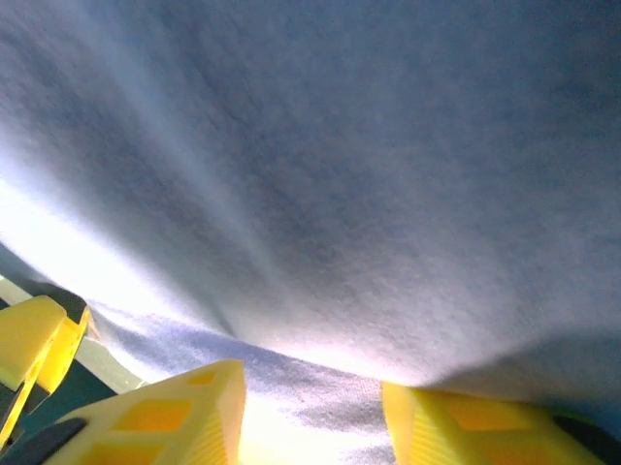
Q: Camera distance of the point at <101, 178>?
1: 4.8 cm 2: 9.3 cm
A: 2
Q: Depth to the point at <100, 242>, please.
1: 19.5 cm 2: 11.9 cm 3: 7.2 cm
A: 2
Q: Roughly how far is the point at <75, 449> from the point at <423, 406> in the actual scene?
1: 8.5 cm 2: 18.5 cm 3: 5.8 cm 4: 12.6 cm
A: 3
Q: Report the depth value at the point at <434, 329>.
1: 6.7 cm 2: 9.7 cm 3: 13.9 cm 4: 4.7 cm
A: 1
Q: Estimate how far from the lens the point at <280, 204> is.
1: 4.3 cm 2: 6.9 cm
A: 2
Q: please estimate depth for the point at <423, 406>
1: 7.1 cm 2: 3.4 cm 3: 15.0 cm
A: 1
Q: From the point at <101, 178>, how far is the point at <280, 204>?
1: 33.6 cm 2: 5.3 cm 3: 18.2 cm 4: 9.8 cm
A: 2
